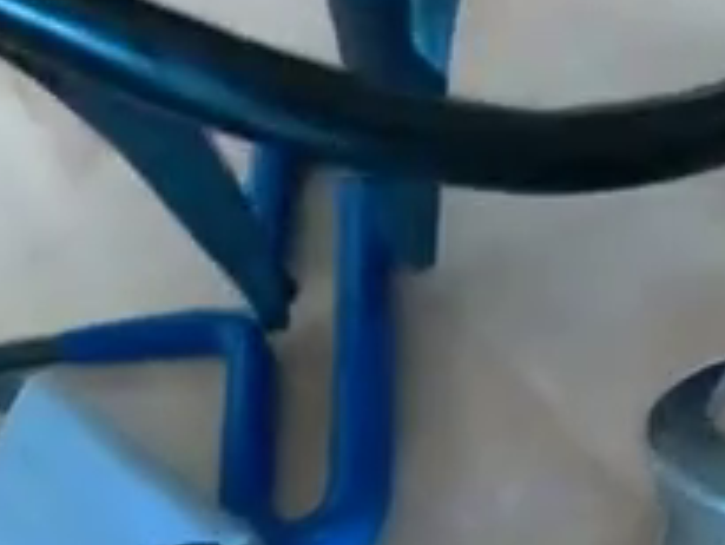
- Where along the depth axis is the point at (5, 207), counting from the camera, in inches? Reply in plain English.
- Judging by eye, the point at (5, 207) is 9.7 inches from the camera.
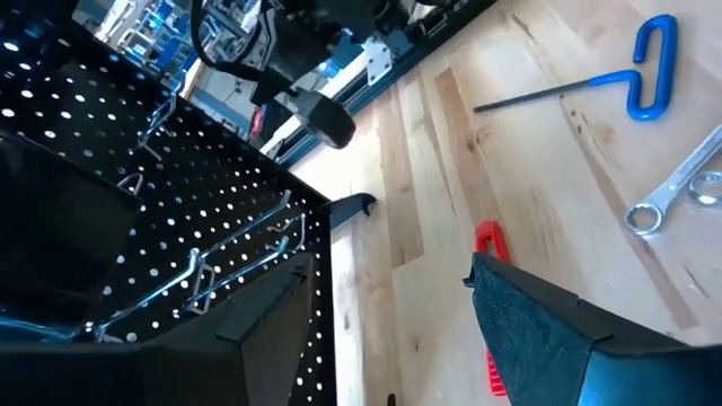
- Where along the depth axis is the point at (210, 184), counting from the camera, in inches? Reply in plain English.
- Judging by eye, the point at (210, 184) is 14.5 inches from the camera.
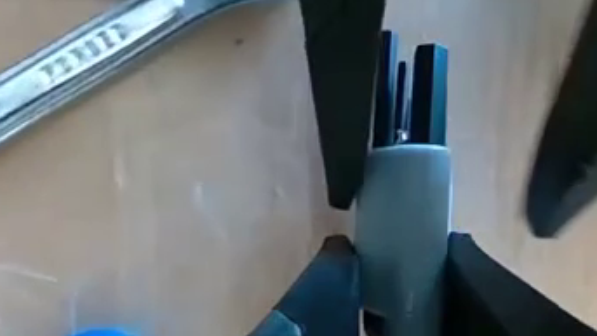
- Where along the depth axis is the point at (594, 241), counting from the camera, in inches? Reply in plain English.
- Judging by eye, the point at (594, 241) is 5.9 inches from the camera.
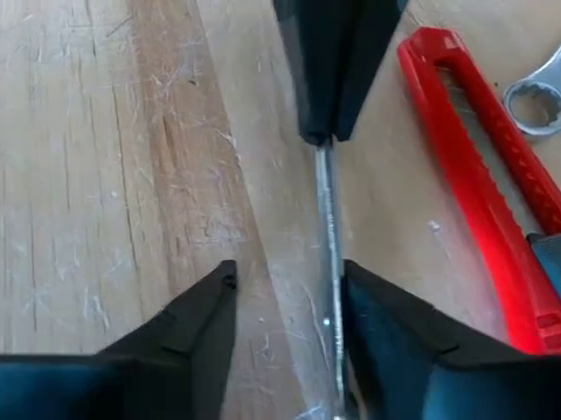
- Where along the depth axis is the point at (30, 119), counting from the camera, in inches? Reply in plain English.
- Judging by eye, the point at (30, 119) is 5.0 inches from the camera.
